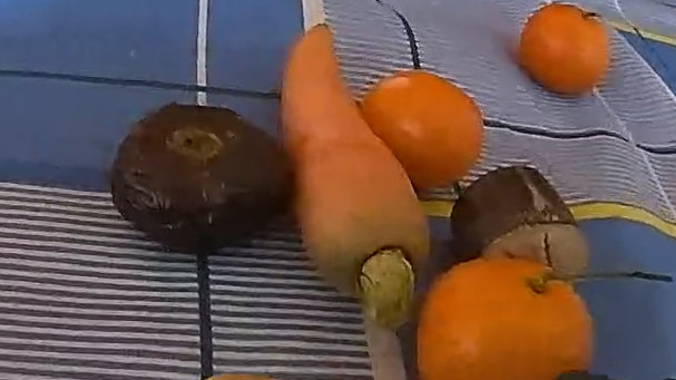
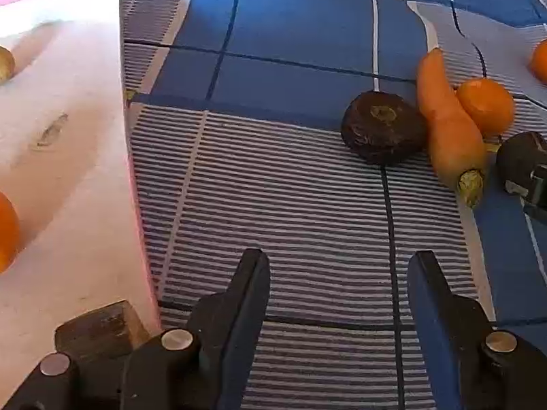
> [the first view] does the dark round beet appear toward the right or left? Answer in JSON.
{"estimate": "left"}
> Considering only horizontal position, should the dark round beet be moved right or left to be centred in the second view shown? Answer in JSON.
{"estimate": "left"}
